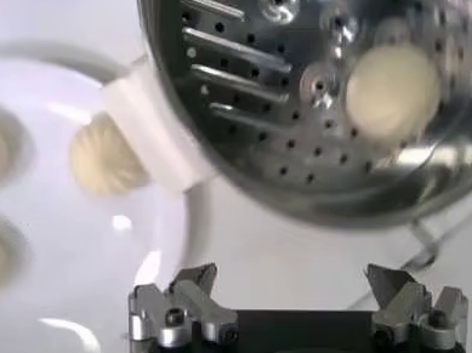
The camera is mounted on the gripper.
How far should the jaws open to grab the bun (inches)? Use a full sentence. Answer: The width of the bun is 2.8 inches.
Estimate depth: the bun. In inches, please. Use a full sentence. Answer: The z-distance from the camera to the bun is 11.6 inches.
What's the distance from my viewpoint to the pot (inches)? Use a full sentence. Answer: The range from the camera to the pot is 12.4 inches.
